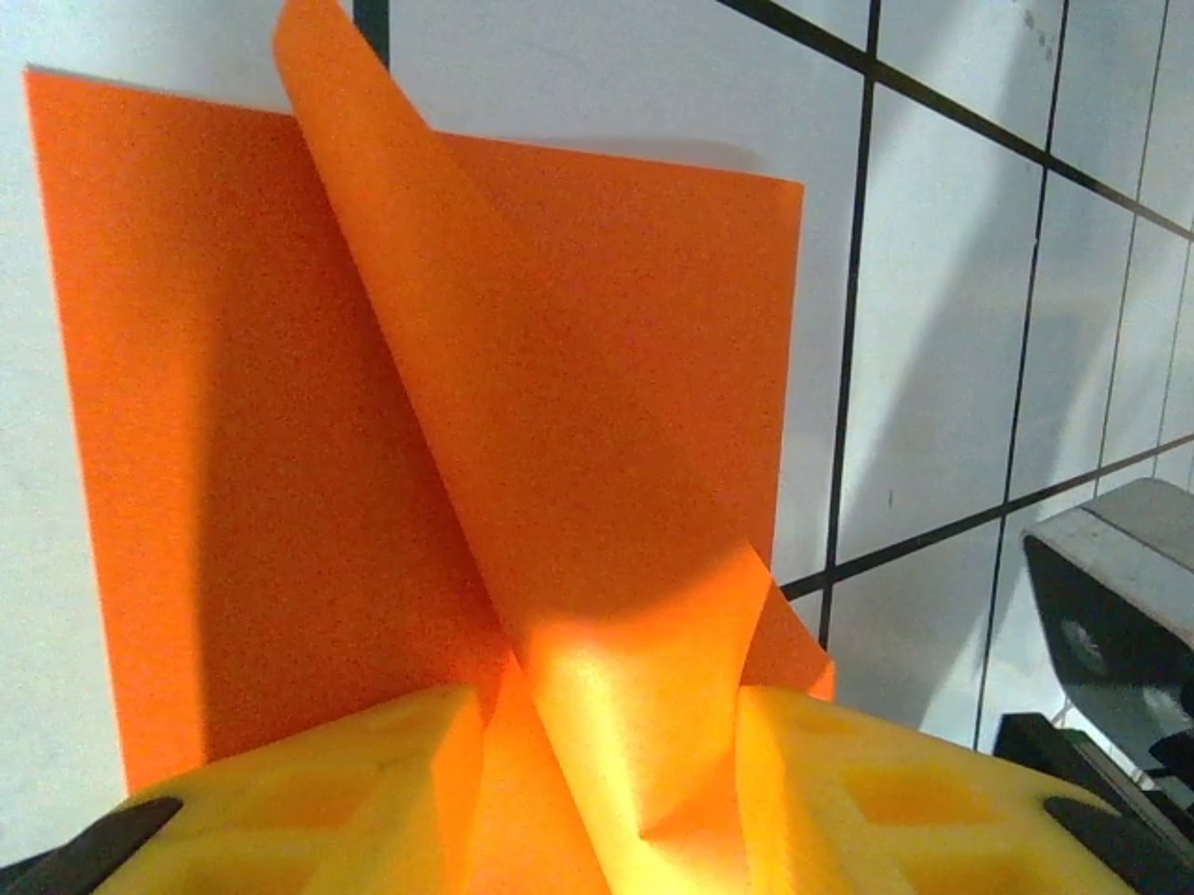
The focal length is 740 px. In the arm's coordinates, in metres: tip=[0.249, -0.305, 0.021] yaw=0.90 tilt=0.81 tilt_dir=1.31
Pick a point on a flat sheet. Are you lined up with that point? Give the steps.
Flat sheet: pixel (245, 409)
Going straight down, the gripper lands at: (604, 720)
Error right in the image ≈ -0.036 m
Error up in the image ≈ 0.040 m
Image right, in the arm's axes = (cos(yaw), sin(yaw)) = (cos(0.90), sin(0.90)) = (0.622, 0.783)
Image up, in the arm's axes = (-sin(yaw), cos(yaw)) = (-0.783, 0.622)
Move = error right * image right + error up * image up = -0.036 * (0.622, 0.783) + 0.040 * (-0.783, 0.622) = (-0.054, -0.003) m
New position = tip + move = (0.249, -0.305) + (-0.054, -0.003) = (0.195, -0.308) m
Distance to move = sqrt((-0.054)^2 + (-0.003)^2) = 0.054 m
Lined up (within 0.02 m)? 0.054 >= 0.02, so no
